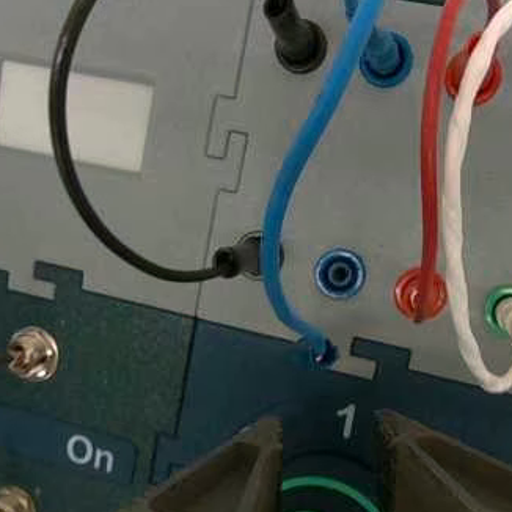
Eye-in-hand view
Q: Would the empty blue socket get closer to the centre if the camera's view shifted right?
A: yes
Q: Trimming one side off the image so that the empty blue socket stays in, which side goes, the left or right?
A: left
